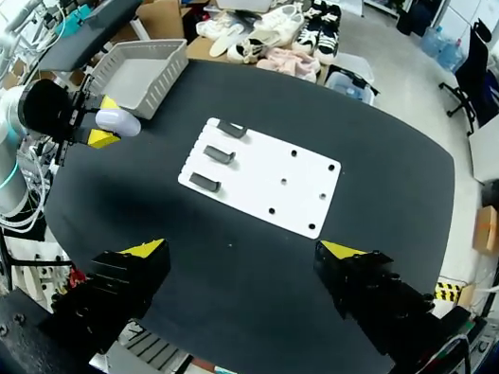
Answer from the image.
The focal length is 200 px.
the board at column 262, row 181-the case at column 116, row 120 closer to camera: the case
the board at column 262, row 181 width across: 15.9 cm
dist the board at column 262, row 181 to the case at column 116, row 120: 27.5 cm
